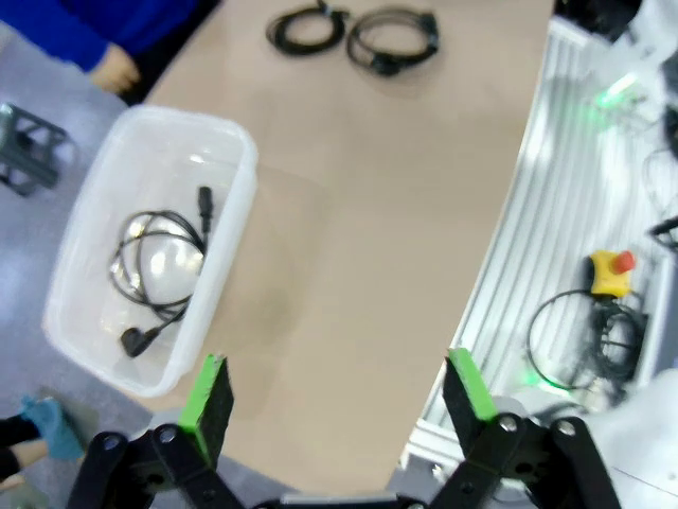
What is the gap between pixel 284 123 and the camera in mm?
547

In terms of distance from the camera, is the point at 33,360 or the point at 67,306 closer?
the point at 67,306

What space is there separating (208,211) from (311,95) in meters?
0.240

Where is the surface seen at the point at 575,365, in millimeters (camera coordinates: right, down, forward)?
(450, 194, 609)

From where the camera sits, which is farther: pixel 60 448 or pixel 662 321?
pixel 60 448

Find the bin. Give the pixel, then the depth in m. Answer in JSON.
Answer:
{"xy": [238, 202], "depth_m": 0.432}

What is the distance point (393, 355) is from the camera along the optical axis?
0.486 m

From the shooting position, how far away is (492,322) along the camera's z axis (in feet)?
2.084

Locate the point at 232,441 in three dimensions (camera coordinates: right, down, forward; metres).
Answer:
(-0.142, 0.244, 0.472)

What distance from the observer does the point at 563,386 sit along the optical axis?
56.7cm

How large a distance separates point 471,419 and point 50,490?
2.210 m

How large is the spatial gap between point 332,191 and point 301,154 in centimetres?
7.3

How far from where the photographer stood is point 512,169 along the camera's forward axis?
0.523 metres

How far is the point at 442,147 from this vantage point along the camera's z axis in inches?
20.93

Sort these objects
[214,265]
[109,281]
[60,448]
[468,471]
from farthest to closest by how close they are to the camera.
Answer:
[60,448], [109,281], [214,265], [468,471]

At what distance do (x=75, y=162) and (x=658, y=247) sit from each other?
7.383 ft

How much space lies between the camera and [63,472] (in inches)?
51.73

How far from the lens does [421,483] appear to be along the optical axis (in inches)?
48.56
